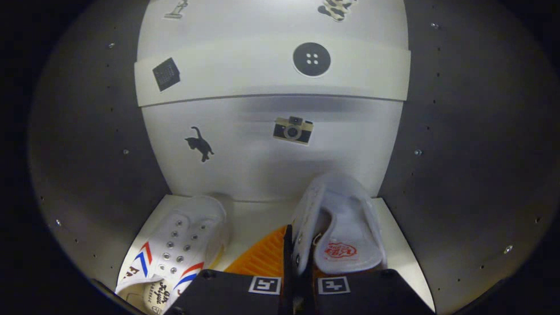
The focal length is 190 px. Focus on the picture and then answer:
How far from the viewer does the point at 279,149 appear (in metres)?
0.215

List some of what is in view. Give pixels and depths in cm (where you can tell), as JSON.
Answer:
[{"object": "cabinet floor", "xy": [256, 214], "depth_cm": 22.9}, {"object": "white shoe", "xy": [342, 225]}, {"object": "shoe cabinet", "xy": [274, 157], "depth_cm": 22.1}]

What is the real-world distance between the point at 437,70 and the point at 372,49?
0.073 metres

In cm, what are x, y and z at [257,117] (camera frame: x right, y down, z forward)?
(-2.5, -4.9, 19.6)

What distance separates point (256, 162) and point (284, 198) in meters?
0.073

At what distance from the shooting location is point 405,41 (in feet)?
0.436

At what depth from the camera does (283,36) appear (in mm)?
149

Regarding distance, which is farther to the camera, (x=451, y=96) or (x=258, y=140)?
(x=258, y=140)

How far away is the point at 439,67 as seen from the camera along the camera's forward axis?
9.9 cm

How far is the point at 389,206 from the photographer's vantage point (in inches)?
8.52

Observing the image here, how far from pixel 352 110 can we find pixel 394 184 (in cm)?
12.2

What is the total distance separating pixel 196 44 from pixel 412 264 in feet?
1.179

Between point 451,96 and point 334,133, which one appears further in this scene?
point 334,133

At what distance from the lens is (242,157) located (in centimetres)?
22.3

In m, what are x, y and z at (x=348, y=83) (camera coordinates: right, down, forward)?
(0.069, -0.088, 0.170)

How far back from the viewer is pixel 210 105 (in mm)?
190

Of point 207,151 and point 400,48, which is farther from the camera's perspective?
point 207,151

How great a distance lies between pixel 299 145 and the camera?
212 mm
